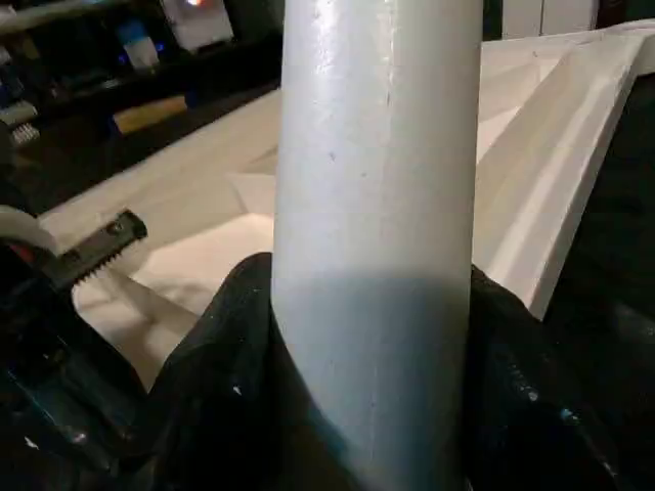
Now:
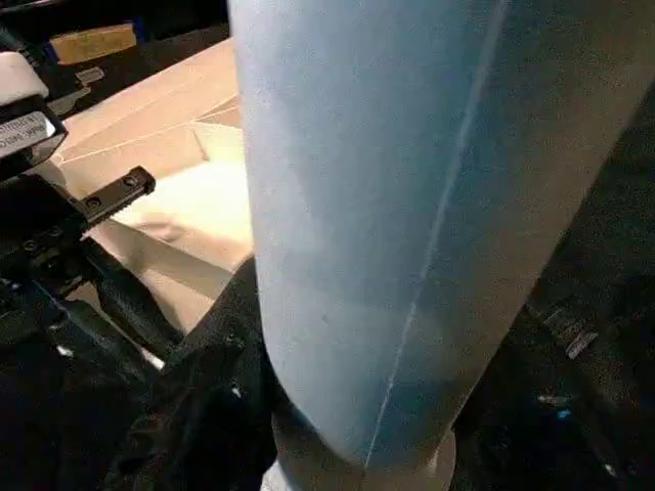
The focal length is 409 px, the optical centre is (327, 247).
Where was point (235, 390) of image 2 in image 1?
on the gripper
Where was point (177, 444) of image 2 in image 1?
on the gripper
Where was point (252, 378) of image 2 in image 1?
on the gripper
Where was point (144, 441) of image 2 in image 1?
on the gripper
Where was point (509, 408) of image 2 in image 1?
on the gripper
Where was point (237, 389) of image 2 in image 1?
on the gripper
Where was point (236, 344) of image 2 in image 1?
on the gripper
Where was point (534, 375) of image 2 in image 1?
on the gripper
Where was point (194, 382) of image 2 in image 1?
on the gripper
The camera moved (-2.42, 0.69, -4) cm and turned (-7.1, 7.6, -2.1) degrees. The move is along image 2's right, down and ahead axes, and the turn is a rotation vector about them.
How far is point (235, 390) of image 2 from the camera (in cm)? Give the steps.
Match in image 1: it moves with the camera, so can't triangulate
Depth ≈ 6.5 cm
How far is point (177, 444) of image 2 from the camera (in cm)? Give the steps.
Match in image 1: it moves with the camera, so can't triangulate
Depth ≈ 5.6 cm
